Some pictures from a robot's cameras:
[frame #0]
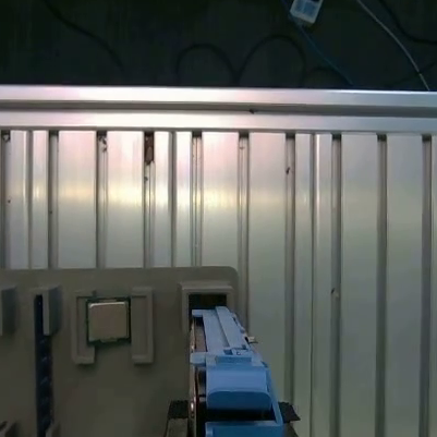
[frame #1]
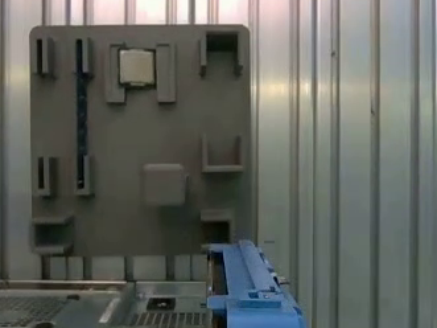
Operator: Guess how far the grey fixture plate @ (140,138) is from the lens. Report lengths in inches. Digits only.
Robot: 19.5
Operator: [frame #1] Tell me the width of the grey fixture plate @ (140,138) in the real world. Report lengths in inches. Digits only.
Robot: 8.1
